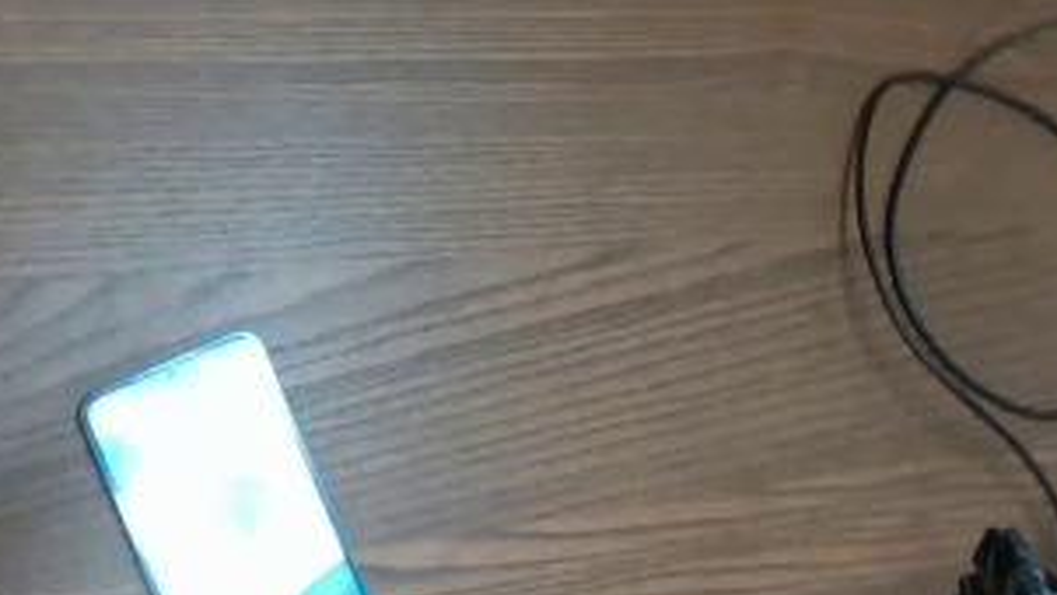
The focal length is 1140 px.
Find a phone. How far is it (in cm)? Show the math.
Location: (194, 432)
Endpoints: (155, 592), (329, 518)
Span in the image = sqrt((329 - 155)^2 + (592 - 518)^2) = 189 px
True span: about 7.2 cm
Depth = focal length * true span / span in the image = 1140 * 7.2 / 189 = 43.4 cm
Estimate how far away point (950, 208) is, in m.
0.629
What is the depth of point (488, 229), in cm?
52.4
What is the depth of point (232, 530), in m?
0.448
